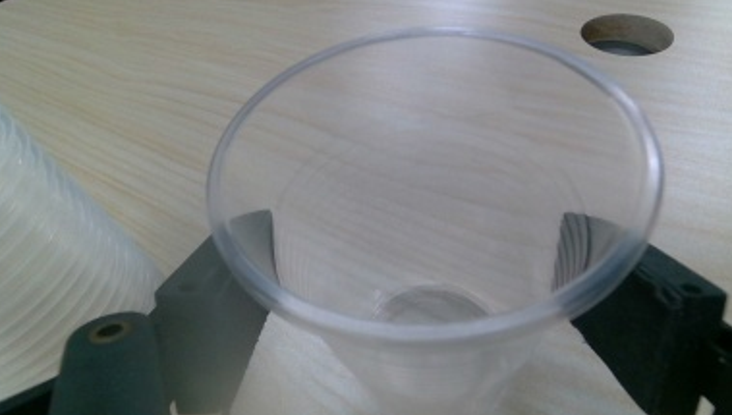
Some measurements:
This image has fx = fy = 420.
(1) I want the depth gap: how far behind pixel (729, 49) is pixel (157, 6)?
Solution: 14.3cm.
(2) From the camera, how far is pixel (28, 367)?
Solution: 11.7cm.
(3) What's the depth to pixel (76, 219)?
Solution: 12.4cm.
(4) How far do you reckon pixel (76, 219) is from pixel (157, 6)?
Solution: 31.5cm.
